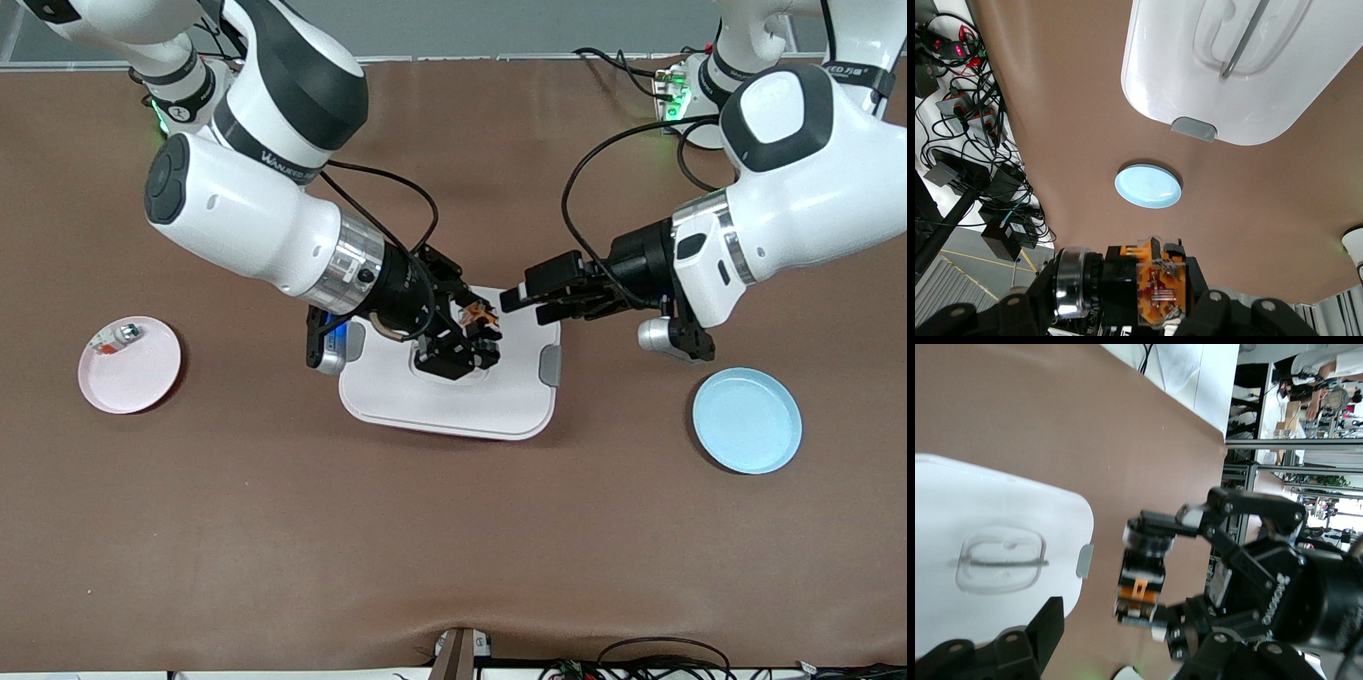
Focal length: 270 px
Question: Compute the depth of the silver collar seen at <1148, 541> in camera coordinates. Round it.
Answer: 7in

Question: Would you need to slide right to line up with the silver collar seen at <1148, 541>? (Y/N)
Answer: Y

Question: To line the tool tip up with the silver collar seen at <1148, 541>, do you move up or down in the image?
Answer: Up

